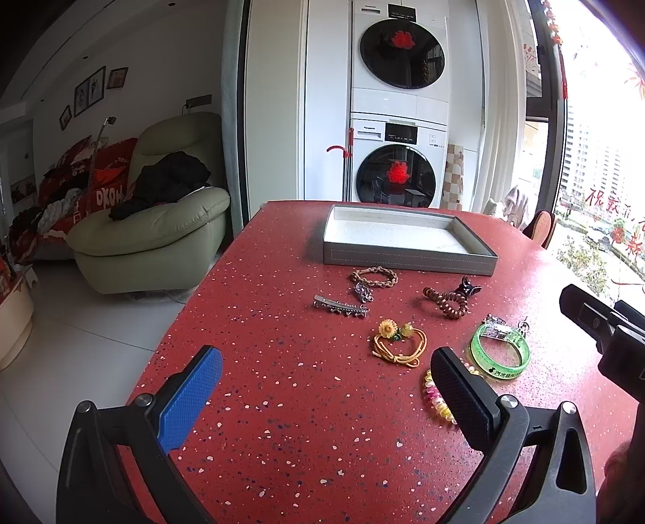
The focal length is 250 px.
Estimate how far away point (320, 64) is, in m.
1.041
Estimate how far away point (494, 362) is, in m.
0.189
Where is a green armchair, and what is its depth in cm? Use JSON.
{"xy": [161, 226], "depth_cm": 87.8}
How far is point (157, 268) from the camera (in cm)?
96.2
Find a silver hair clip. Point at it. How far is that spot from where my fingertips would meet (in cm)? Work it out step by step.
Where the fingertips would meet: at (324, 340), depth ≈ 13.1 cm
Silver hair clip: at (341, 308), depth ≈ 27.8 cm
Forward = object depth - fingertip depth = 27.8 - 13.1 = 14.7 cm
Right of the fingertips ≈ 1.8 cm
Down from the fingertips ≈ 0.3 cm
Distance = sqrt(forward^2 + right^2 + down^2) = sqrt(14.7^2 + 1.8^2 + 0.3^2) = 14.8 cm
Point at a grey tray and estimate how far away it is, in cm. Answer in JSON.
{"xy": [407, 261], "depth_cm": 35.6}
